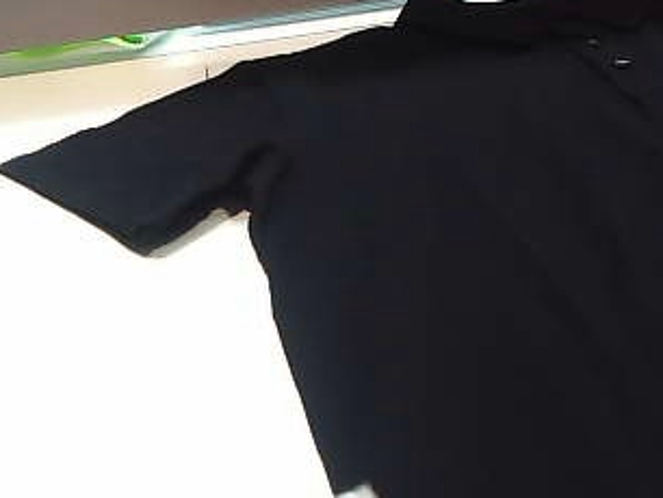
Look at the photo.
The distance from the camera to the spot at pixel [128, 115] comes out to 0.629 m.
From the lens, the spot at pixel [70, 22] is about 0.739 m away.
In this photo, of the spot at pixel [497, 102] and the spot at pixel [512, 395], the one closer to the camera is the spot at pixel [512, 395].
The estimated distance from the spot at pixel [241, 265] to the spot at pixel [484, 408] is 0.149 m.
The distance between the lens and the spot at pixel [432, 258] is 0.455 m.
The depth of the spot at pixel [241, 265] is 0.465 m.
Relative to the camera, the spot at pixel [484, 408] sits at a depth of 0.364 m.
